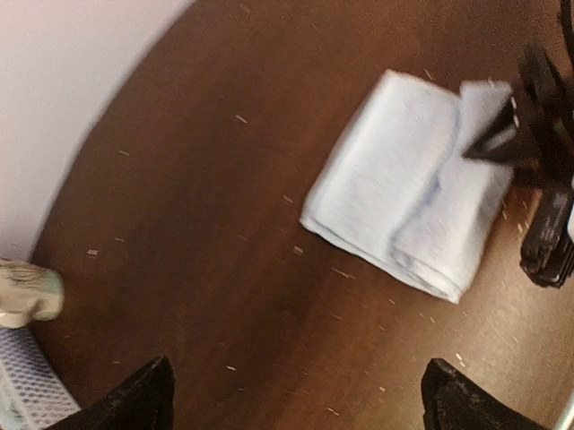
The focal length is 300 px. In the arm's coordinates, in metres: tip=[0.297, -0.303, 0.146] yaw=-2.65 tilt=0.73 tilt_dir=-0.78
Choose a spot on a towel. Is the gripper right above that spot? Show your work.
Towel: pixel (397, 199)
Spot straight below the gripper: (343, 336)
Offset right in the image ≈ 0.050 m
Offset up in the image ≈ 0.110 m
Image right, in the arm's axes = (cos(yaw), sin(yaw)) = (cos(-2.65), sin(-2.65)) = (-0.882, -0.472)
Image up, in the arm's axes = (-sin(yaw), cos(yaw)) = (0.472, -0.882)
Move = offset right × image right + offset up × image up = 0.050 × (-0.882, -0.472) + 0.110 × (0.472, -0.882) = (0.008, -0.121) m
Goal = tip + move = (0.297, -0.303) + (0.008, -0.121) = (0.305, -0.424) m
Distance to move = √(0.008² + (-0.121)²) = 0.121 m
Lined up (within 0.02 m)? 0.121 ≥ 0.02, so no
